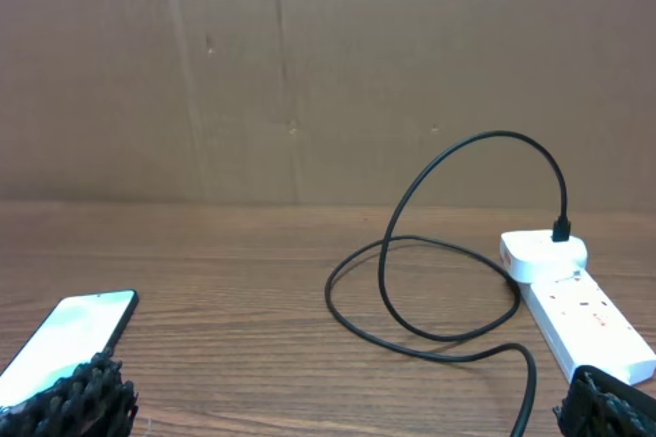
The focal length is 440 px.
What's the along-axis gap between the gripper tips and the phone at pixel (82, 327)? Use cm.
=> Approximately 24.7 centimetres.
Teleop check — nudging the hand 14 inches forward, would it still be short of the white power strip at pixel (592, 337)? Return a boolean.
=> False
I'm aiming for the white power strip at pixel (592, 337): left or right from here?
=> Right.
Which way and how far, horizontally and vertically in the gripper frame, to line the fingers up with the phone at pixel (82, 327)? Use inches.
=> Left by 9.7 inches / down by 7.0 inches.
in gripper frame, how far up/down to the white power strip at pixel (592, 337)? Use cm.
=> Down by 14.6 centimetres.
